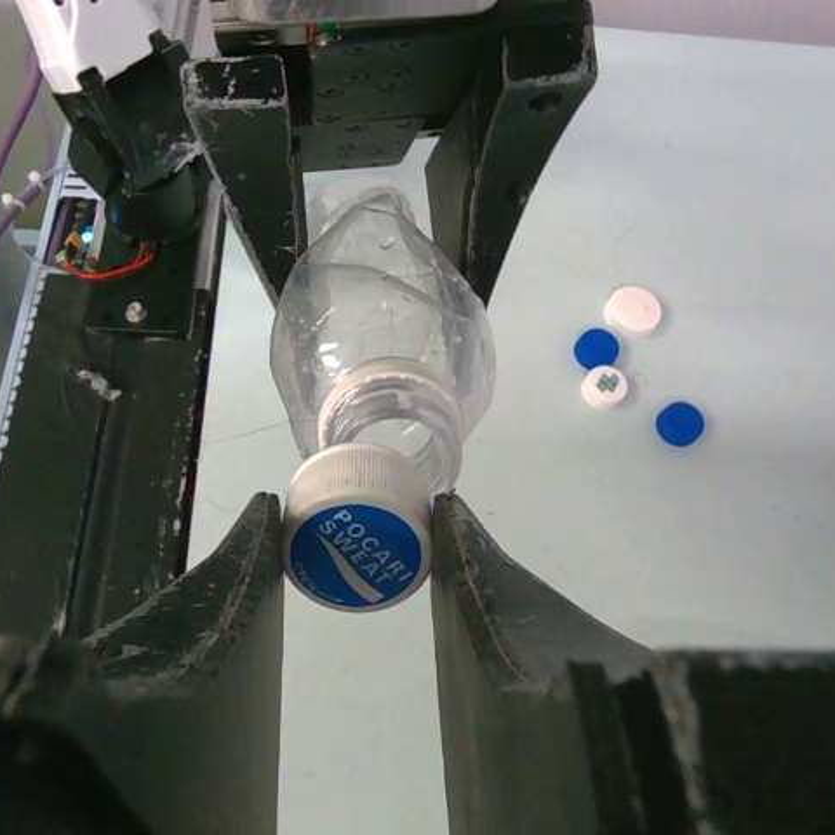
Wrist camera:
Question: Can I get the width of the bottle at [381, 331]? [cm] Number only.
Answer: 5.1

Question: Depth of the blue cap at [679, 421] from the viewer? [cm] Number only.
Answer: 52.3

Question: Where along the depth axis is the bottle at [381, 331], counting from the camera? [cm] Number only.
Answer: 17.3

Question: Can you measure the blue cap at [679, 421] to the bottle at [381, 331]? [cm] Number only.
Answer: 41.2

